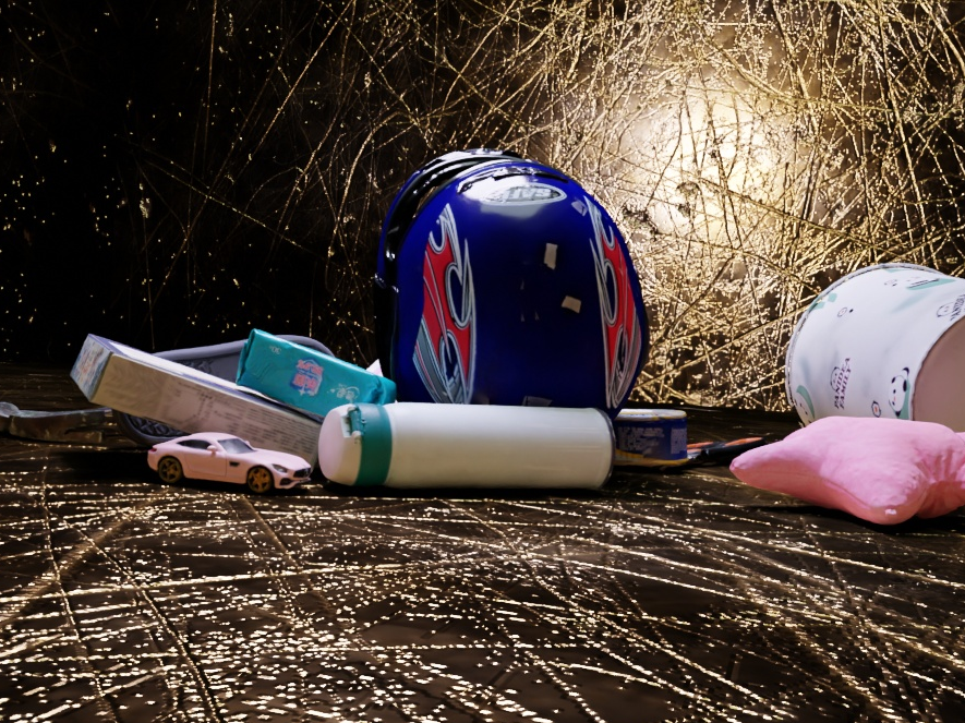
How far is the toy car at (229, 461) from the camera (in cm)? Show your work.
Edges: (148, 453), (312, 470)
Actual size across the line of sight ≈ 11.9 cm
Size in pixels = sqrt((312 - 148)^2 + (470 - 453)^2) = 165 px
Focal length ≈ 1000 px
Depth = focal length * actual size / size in pixels = 1000 * 11.9 / 165 = 72.1 cm
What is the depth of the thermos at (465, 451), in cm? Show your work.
Edges: (318, 445), (612, 445)
Actual size across the line of sight ≈ 22.6 cm
Size in pixels = 612 - 318 = 294 px
Depth = focal length * actual size / size in pixels = 1000 * 22.6 / 294 = 76.9 cm
